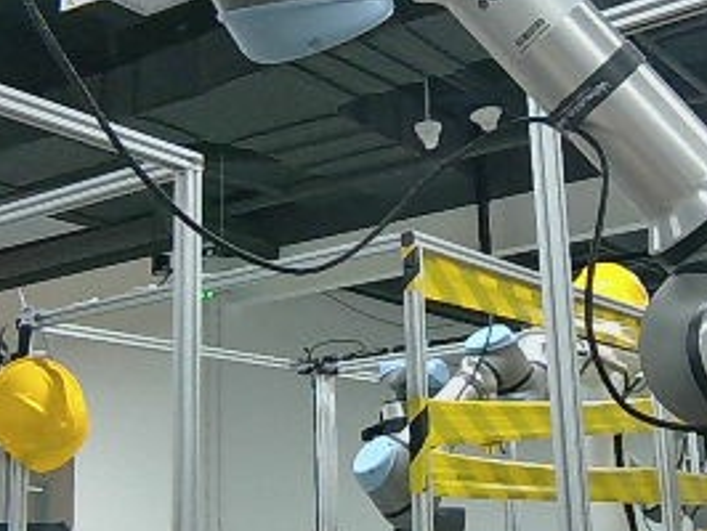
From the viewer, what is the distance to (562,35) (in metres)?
0.911

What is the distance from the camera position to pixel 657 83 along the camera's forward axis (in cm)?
91.1

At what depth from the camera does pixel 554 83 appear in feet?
3.012

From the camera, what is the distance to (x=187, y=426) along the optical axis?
190.6 cm

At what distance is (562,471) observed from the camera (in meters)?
1.486

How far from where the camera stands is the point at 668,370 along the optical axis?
81.7 cm
